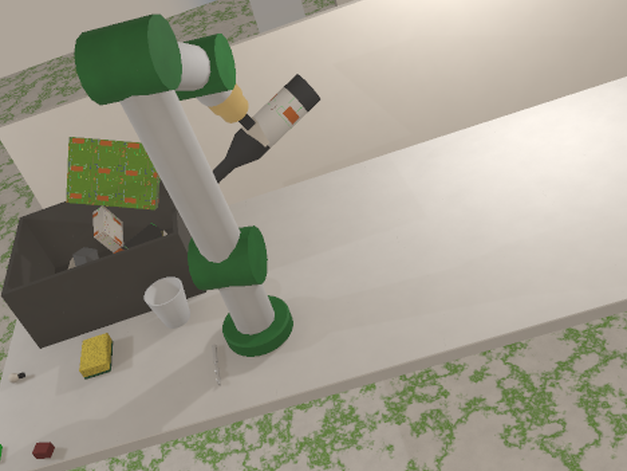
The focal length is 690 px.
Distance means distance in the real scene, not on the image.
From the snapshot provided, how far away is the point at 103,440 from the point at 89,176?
60.6cm

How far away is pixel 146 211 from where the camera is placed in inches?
66.23

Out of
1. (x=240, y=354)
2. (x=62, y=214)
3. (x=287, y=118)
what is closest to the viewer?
(x=240, y=354)

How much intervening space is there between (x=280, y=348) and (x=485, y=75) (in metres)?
1.097

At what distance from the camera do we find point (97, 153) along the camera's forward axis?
1.528m

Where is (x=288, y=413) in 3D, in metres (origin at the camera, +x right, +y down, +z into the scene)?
(-0.083, 0.579, 2.225)

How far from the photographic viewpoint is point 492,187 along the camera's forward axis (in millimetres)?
1530

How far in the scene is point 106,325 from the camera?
149.2 centimetres

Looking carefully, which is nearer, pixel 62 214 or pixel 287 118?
pixel 287 118

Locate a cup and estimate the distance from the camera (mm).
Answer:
(172, 310), 1392 mm

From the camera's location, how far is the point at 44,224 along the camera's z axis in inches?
64.62

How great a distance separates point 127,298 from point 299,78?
1.968 ft

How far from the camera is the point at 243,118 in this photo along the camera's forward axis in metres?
1.405

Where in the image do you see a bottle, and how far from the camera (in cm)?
(269, 125), 147.1 cm

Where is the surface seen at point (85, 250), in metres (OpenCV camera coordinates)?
(-0.504, 0.032, 1.476)

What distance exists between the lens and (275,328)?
131.0 centimetres

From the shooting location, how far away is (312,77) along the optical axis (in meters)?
1.907

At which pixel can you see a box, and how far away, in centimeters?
[107,228], 150.4 centimeters

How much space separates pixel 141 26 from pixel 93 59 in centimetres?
8.2
